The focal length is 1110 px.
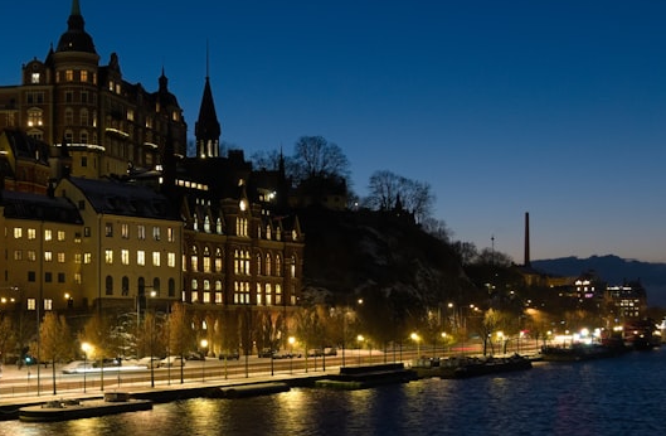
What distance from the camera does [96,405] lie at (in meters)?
71.3

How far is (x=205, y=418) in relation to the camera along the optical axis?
69815 millimetres

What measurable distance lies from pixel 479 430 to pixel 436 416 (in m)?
8.10

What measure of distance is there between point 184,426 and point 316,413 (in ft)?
41.5

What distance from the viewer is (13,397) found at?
71420 mm

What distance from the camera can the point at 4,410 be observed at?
218 feet

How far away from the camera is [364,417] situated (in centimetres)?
7463

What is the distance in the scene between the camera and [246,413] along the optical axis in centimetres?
7327

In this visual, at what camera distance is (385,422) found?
2841 inches

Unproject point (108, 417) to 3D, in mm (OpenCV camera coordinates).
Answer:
(-13992, 12478, 69423)

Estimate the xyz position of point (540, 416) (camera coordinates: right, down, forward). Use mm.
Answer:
(14782, 14121, 78529)

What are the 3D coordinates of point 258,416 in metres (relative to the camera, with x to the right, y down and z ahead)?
(-4.84, 12.95, 72.32)

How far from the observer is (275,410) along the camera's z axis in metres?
77.0

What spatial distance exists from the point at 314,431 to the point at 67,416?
14945mm

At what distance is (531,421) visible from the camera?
246 feet
